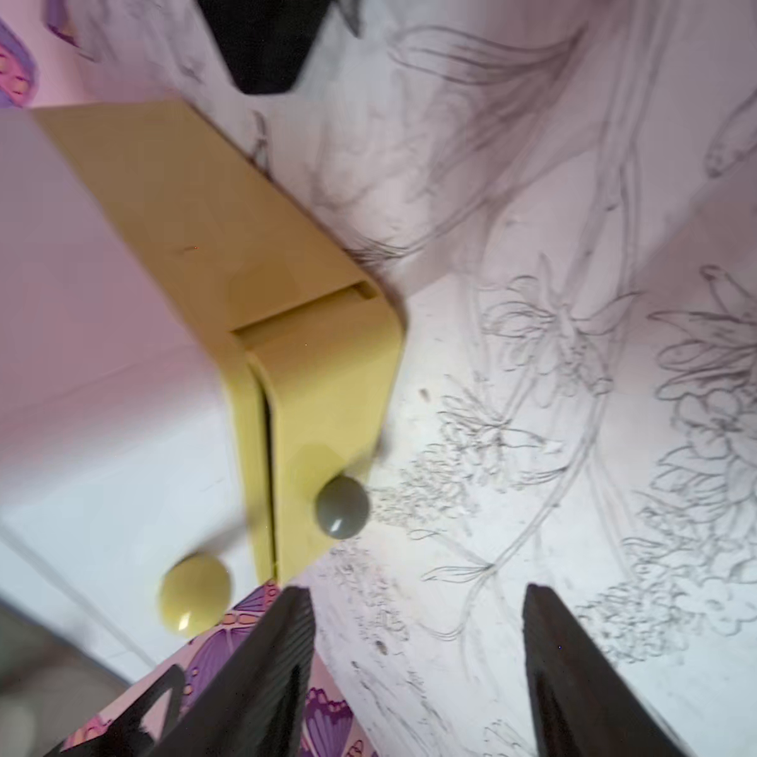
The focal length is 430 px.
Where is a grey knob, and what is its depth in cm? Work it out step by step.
Pixel: (342, 506)
Edges: (321, 489), (364, 527)
Size in pixels = √((364 - 321)² + (527 - 489)²) = 57 px
Physical size ≈ 2.8 cm
Distance from the camera = focal length · physical size / size in pixels = 430 · 2.8 / 57 = 21.1 cm
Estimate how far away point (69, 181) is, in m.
0.175
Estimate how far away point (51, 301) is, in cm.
13.5
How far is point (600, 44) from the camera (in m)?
0.093
